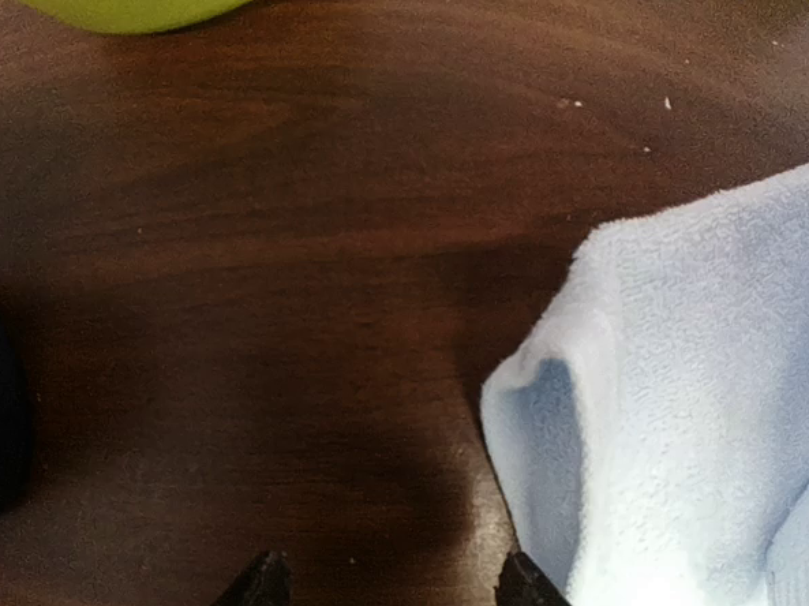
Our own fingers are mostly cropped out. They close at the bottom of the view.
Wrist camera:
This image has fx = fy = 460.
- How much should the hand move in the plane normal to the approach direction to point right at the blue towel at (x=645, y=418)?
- right by 6.8 centimeters; up by 2.3 centimeters
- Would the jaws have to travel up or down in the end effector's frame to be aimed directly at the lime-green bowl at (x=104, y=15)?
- up
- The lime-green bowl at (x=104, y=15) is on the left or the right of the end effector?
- left
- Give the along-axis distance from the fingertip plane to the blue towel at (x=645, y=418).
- around 2.8 centimeters
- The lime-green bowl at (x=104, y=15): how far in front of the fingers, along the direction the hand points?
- around 3.5 centimeters
